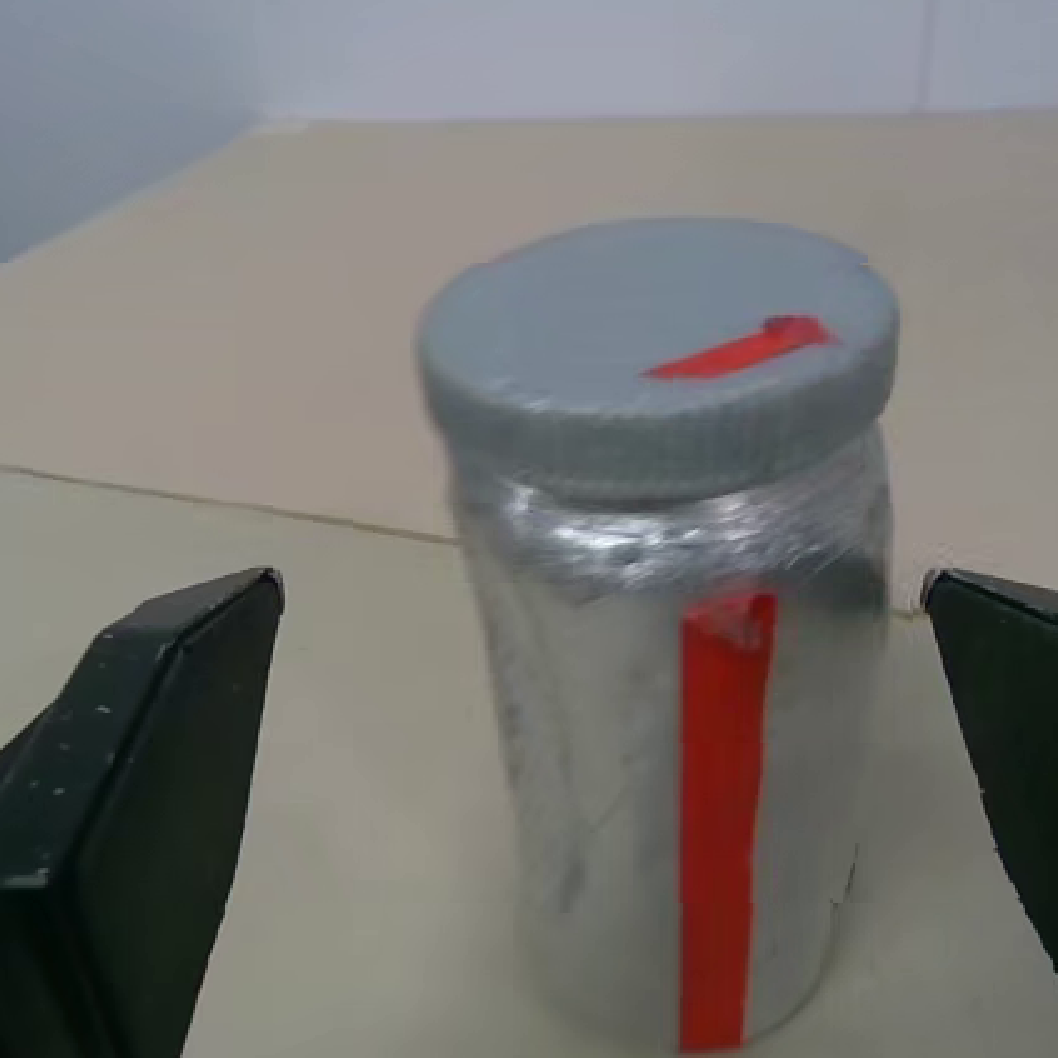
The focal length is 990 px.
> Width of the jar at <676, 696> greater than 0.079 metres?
No
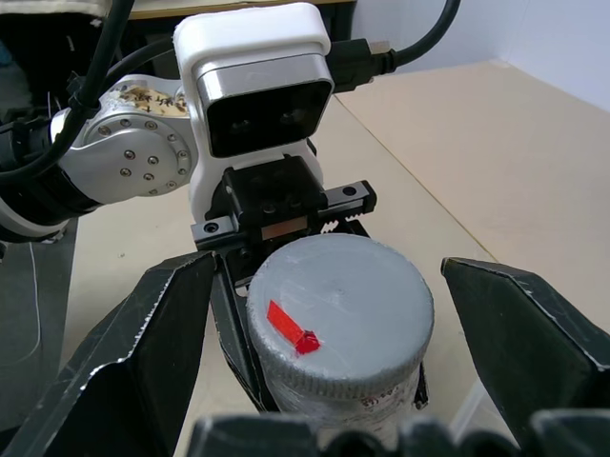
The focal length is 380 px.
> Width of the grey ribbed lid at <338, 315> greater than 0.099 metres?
No
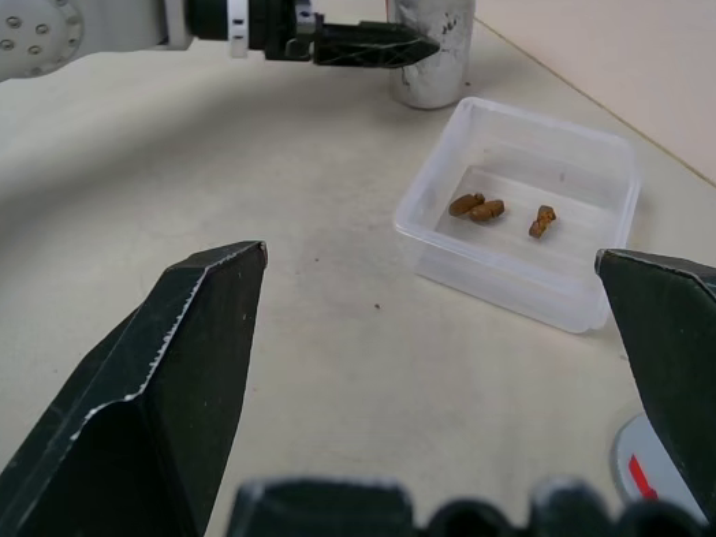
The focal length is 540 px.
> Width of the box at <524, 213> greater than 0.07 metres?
Yes
